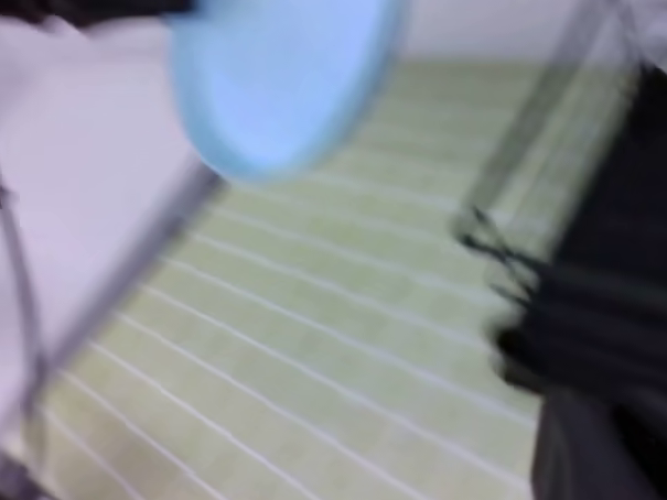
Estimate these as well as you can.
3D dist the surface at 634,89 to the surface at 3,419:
649 millimeters
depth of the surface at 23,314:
745 millimeters
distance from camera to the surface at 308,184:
675 millimeters
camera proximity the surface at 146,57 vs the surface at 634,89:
The surface at 634,89
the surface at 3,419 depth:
651 millimeters
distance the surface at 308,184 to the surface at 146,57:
480 millimeters
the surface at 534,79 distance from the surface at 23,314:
588 millimeters
